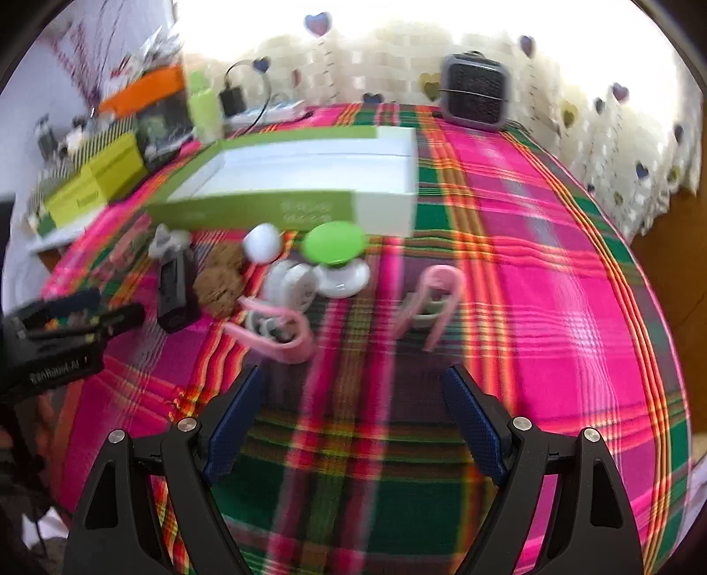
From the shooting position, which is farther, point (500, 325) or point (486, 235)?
point (486, 235)

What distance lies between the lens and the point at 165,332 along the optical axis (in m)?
0.142

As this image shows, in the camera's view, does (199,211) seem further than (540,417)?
Yes

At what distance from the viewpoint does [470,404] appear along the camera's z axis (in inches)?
3.27

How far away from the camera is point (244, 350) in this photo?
0.137m

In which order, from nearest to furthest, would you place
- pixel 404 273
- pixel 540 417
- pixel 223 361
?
pixel 540 417 < pixel 223 361 < pixel 404 273

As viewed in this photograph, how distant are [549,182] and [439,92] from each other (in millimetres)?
378

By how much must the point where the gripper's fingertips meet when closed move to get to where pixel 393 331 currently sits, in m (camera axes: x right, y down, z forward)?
(0.020, -0.019, 0.009)

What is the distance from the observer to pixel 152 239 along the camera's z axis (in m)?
0.217

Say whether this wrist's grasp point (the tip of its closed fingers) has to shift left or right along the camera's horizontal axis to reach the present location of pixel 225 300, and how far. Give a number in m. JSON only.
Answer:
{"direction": "left", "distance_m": 0.068}

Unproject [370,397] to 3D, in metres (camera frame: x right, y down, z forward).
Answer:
(0.009, 0.045, 0.117)

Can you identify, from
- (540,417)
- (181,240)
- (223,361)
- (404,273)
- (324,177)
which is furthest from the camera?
(324,177)

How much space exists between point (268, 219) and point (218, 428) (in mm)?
154

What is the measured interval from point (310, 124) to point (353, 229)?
1.150 ft

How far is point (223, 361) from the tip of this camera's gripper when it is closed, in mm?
70

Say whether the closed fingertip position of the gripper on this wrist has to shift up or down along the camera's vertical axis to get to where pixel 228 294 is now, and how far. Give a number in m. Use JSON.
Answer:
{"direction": "up", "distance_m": 0.038}

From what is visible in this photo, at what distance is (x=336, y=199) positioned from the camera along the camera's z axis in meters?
0.165

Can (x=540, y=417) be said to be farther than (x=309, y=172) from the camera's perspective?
No

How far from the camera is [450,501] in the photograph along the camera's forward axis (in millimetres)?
83

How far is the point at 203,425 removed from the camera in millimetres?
69

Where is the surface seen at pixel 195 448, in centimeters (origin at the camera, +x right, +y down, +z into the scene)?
(-4.6, 4.4, 6.1)

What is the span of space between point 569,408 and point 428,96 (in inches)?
24.91

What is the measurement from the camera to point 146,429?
10.6 centimetres

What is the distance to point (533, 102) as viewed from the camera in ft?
1.329

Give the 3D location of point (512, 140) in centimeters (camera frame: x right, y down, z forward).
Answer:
(26.2, -25.3, 33.1)

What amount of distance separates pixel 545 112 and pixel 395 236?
571 mm
